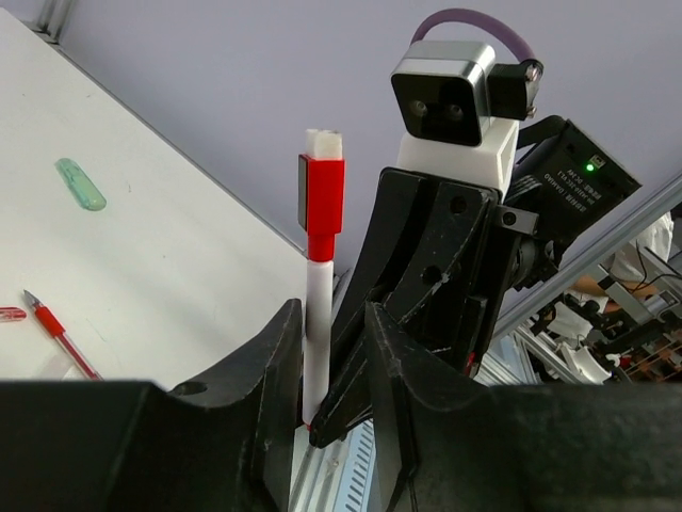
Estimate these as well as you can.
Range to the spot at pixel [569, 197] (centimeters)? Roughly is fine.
23 cm, roughly.
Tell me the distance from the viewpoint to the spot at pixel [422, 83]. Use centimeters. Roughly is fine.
Close to 18 cm.
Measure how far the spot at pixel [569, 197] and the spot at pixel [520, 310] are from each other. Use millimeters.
Best guess: 615 mm.
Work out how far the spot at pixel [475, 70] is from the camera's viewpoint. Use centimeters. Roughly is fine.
Depth: 17 cm.
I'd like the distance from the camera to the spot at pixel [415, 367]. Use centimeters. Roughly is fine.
Somewhere near 9 cm.
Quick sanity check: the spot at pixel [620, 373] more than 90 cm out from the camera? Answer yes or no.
yes
